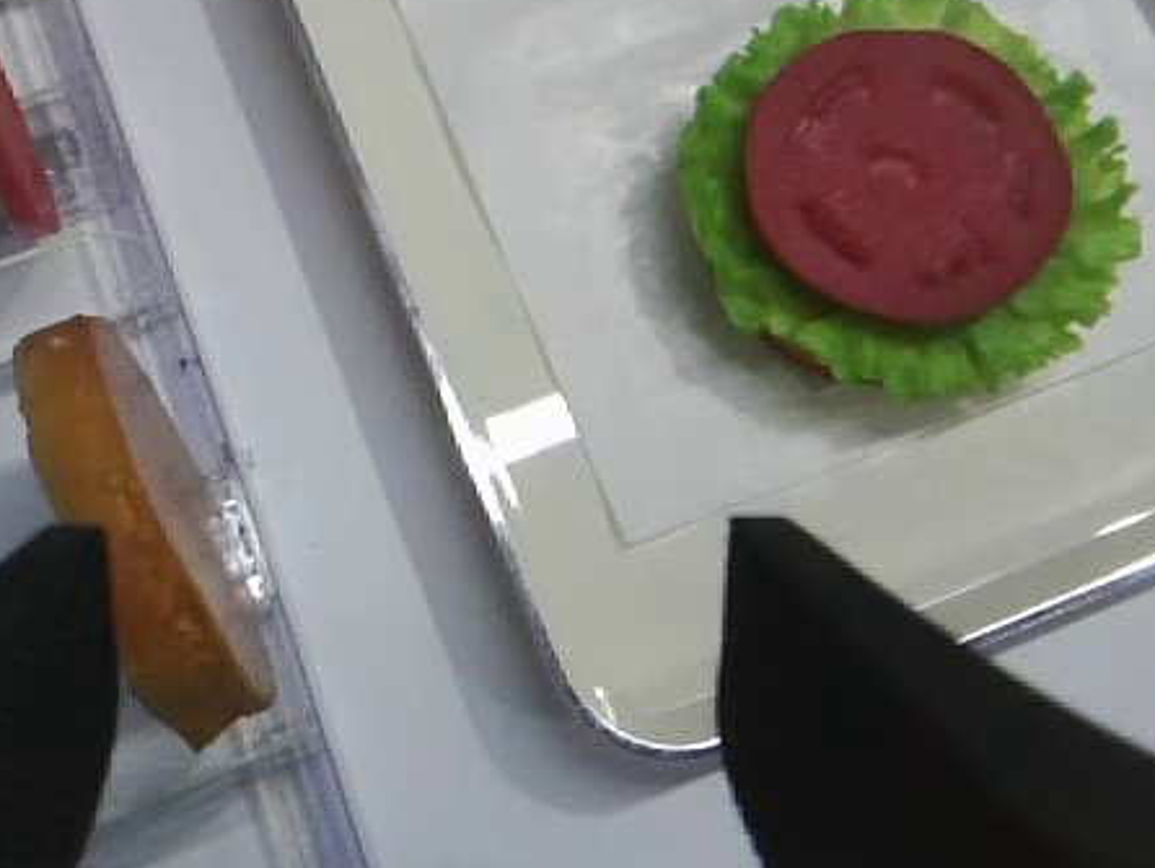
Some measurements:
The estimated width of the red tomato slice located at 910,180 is 3.3 in.
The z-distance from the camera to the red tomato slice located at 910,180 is 12.9 in.
